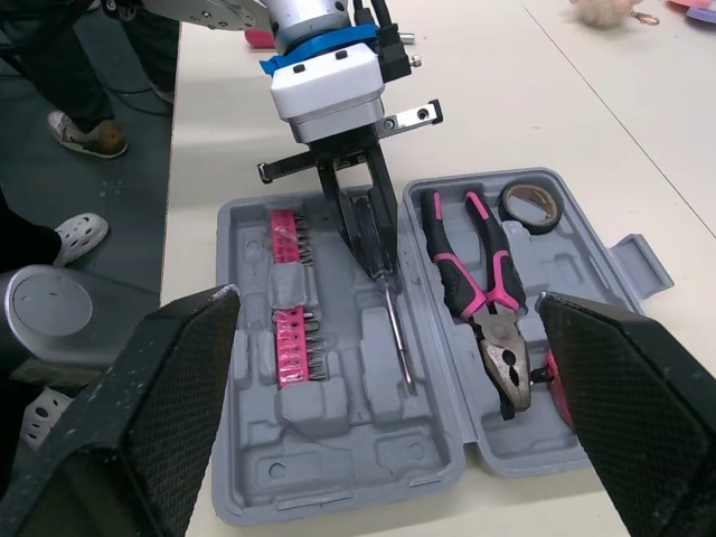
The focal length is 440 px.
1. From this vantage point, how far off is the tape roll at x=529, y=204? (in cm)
31.6 cm.
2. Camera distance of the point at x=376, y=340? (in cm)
24.8 cm.
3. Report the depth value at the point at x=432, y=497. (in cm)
21.4 cm.
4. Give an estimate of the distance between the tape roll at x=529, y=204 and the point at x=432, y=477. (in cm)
20.4 cm.
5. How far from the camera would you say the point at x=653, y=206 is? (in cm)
32.7 cm.
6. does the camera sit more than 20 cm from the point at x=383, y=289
Yes.
